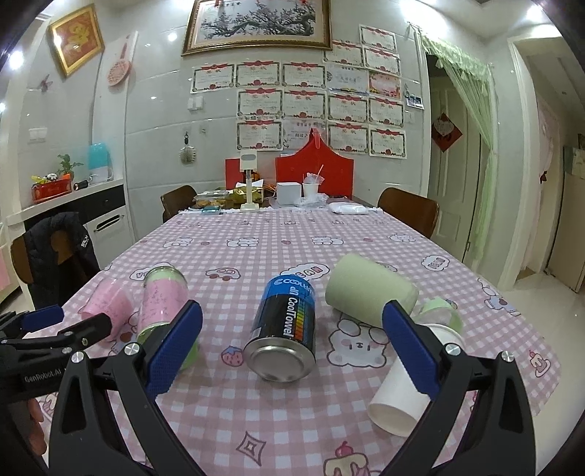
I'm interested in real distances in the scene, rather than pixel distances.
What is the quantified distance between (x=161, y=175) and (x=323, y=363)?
1477 mm

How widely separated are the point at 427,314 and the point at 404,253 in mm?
313

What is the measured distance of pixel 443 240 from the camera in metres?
2.05

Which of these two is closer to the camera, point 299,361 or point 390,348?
point 299,361

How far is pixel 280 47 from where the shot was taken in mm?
1031

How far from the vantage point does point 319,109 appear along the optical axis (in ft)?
3.95

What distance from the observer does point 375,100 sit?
118.7 centimetres

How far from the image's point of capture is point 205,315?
28.8cm

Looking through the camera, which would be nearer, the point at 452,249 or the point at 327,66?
the point at 327,66

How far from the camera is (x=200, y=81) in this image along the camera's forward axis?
42.38 inches

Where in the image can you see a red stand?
[314,168]

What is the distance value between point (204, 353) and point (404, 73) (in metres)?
1.79

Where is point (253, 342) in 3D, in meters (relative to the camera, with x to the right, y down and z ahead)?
(-0.031, 0.087, 0.177)

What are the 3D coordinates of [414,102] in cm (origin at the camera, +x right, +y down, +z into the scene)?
(85.9, -95.1, 118.8)

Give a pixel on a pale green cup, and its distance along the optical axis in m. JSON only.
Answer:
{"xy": [369, 293], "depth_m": 0.247}

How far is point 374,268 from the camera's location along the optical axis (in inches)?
10.44

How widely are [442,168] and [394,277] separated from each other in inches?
91.52

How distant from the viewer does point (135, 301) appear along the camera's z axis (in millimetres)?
296

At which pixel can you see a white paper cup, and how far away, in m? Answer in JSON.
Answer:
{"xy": [406, 384], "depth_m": 0.128}

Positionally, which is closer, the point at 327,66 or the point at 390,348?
the point at 390,348
